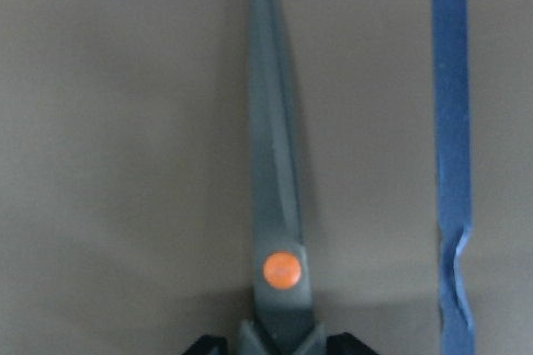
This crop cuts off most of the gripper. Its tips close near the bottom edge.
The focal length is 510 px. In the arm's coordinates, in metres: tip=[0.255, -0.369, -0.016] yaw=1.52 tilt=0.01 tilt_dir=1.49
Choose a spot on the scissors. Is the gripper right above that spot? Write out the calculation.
Scissors: at (279, 237)
Where the gripper would land: (273, 353)
Offset right in the image ≈ 0.001 m
Offset up in the image ≈ 0.041 m
Image right, in the arm's axes = (cos(yaw), sin(yaw)) = (cos(1.52), sin(1.52)) = (0.051, 0.999)
Image up, in the arm's axes = (-sin(yaw), cos(yaw)) = (-0.999, 0.051)
Move = offset right × image right + offset up × image up = 0.001 × (0.051, 0.999) + 0.041 × (-0.999, 0.051) = (-0.041, 0.003) m
Target = tip + move = (0.255, -0.369) + (-0.041, 0.003) = (0.214, -0.366) m
Length of the move = √((-0.041)² + 0.003²) = 0.041 m
Lined up (within 0.02 m)? 0.041 ≥ 0.02, so no
